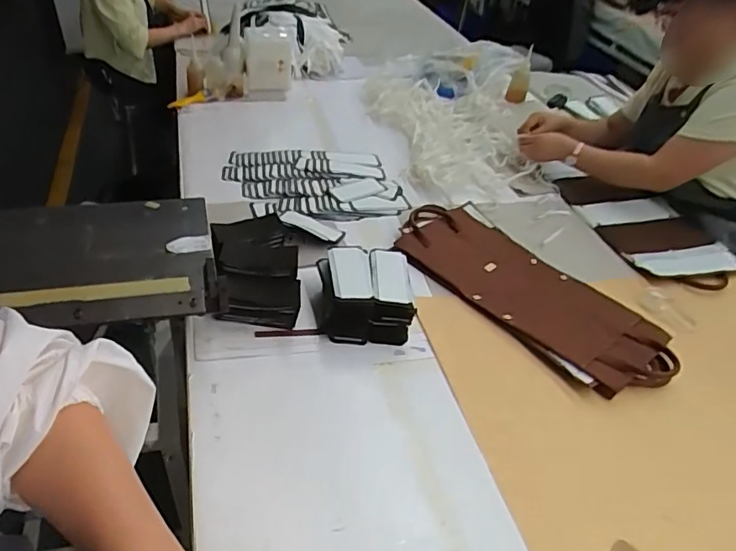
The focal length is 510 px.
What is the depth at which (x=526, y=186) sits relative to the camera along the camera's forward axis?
4.657 feet

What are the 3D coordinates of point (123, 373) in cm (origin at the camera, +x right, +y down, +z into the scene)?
(-18.4, 7.4, 35.5)

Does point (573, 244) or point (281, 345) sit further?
point (573, 244)

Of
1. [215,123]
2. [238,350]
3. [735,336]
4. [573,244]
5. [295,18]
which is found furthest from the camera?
[295,18]

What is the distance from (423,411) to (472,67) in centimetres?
128.1

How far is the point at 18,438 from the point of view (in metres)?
0.282

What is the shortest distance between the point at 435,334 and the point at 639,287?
46.9cm

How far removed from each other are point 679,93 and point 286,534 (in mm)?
1351

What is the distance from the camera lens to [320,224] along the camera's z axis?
46.83 inches

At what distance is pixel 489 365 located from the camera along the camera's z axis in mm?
939

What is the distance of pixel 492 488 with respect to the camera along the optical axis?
769mm

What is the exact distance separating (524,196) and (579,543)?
2.895ft

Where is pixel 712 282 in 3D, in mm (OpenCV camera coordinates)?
(711, 24, 1193)

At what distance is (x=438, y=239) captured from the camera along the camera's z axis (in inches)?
46.18

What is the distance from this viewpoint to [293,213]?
1186 millimetres

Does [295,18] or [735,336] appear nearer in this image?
[735,336]

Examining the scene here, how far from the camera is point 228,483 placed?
702mm

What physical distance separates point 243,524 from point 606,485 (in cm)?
55.2

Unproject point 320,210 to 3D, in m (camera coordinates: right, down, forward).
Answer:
(-0.119, -0.152, 1.223)

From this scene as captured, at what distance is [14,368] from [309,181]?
1.032 m

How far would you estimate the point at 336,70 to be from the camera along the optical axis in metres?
1.715

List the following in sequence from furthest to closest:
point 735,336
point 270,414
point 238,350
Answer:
point 735,336
point 238,350
point 270,414

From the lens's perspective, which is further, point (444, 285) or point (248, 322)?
point (444, 285)
